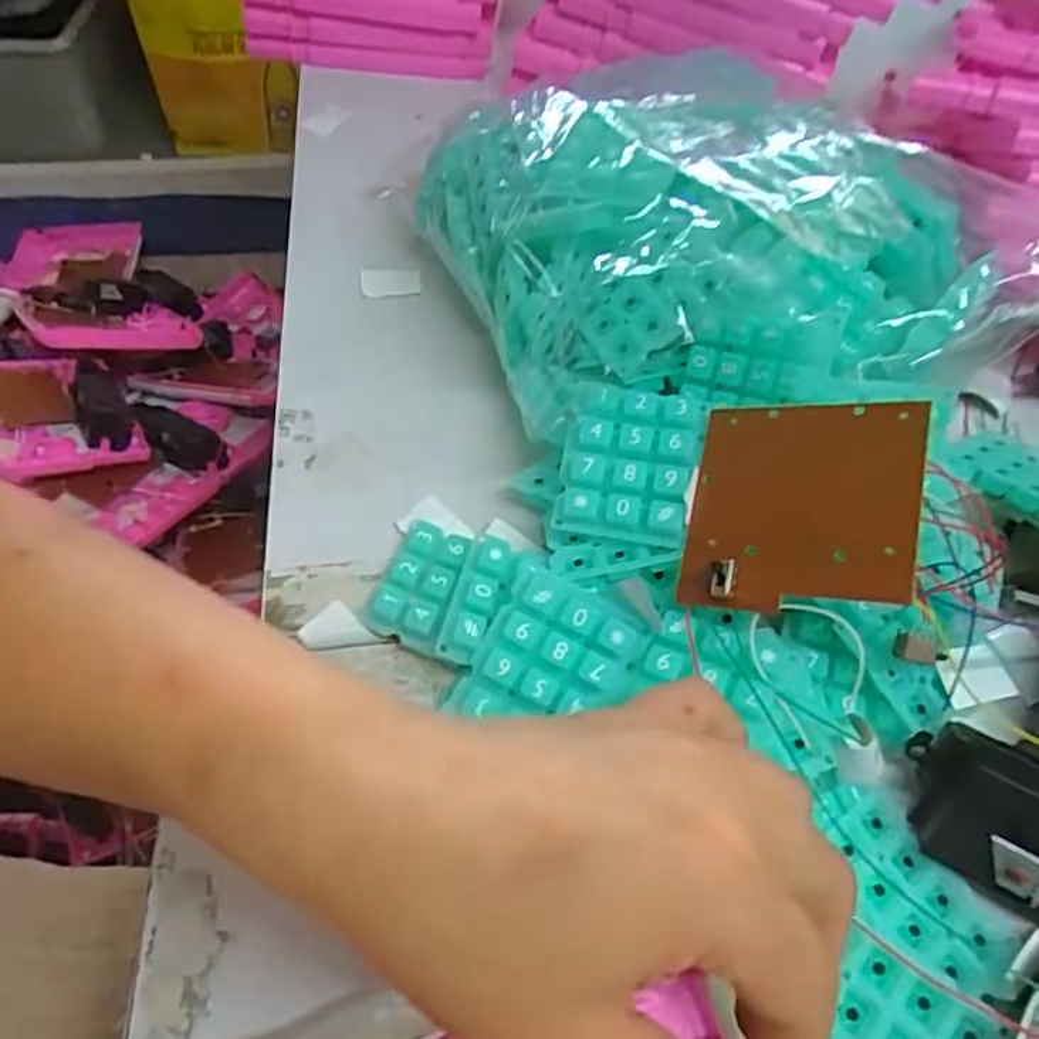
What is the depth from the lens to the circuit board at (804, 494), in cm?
26.7
